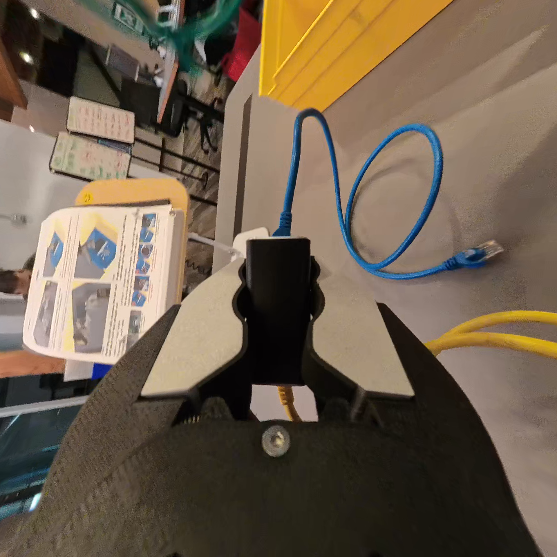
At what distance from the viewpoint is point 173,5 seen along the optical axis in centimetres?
200.3

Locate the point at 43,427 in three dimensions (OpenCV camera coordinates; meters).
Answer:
(-3.597, 2.274, 3.575)

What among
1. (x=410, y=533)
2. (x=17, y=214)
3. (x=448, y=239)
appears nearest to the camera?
(x=410, y=533)

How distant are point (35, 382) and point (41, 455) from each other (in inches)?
52.02

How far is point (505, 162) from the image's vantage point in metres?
0.190

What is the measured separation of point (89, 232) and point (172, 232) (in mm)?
182

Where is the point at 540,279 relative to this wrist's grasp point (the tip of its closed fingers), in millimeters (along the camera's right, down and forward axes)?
(189, 11, 26)

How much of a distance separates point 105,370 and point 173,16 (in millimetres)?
2795

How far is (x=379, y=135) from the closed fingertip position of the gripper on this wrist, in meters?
0.254

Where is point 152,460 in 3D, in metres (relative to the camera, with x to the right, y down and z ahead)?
(-0.025, 0.036, 0.046)

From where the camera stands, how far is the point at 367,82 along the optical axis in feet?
1.021

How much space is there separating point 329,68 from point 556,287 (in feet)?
1.094

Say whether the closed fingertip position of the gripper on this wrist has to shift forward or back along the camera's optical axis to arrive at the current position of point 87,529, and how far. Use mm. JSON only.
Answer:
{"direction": "back", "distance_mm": 104}

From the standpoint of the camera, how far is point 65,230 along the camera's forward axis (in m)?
0.455

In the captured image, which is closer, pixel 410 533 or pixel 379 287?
pixel 410 533

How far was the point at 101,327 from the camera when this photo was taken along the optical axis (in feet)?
1.357

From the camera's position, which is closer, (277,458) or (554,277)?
(277,458)

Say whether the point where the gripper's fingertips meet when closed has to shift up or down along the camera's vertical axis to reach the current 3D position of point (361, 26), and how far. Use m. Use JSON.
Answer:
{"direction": "up", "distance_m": 0.262}

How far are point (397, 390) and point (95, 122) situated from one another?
1943 millimetres

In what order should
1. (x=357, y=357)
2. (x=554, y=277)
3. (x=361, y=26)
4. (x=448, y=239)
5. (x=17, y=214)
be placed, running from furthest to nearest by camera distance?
(x=17, y=214)
(x=361, y=26)
(x=448, y=239)
(x=554, y=277)
(x=357, y=357)

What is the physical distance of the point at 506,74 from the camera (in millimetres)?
196

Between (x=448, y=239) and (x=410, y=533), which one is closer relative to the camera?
(x=410, y=533)

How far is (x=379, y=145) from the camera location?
0.887 ft

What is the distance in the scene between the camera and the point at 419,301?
0.764ft

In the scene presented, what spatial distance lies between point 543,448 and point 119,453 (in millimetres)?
254

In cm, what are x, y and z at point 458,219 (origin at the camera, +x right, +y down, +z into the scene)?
(16.4, -5.3, 21.3)

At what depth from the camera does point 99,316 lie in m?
0.417
